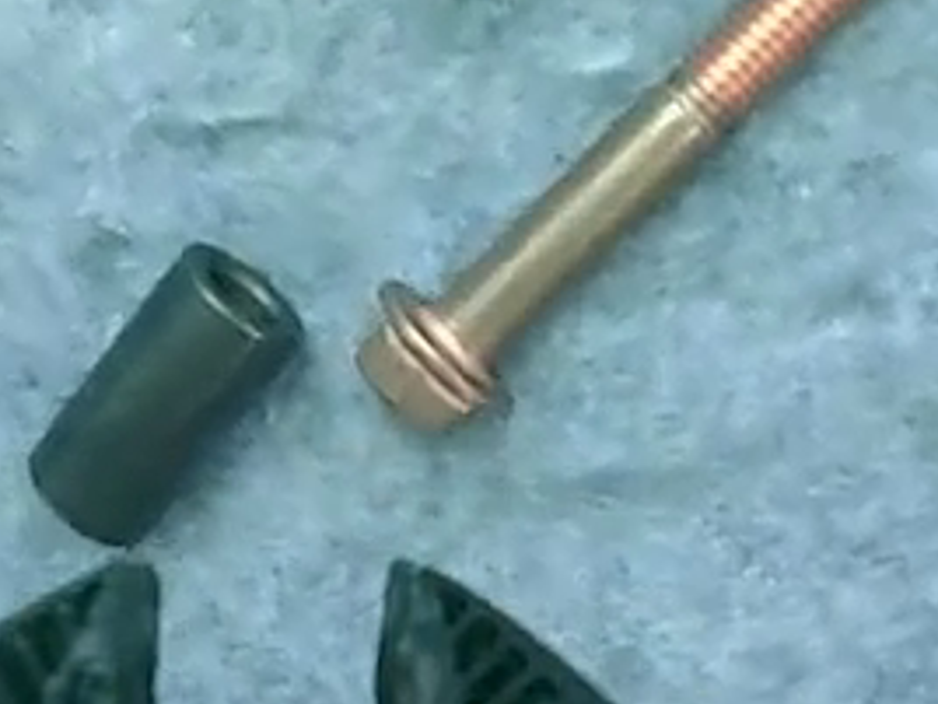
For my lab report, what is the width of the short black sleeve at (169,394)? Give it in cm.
around 1.6 cm
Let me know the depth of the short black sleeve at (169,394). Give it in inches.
around 7.1 in
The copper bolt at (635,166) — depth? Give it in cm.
around 16.9 cm
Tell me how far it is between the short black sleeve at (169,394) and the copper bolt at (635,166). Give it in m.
around 0.058 m
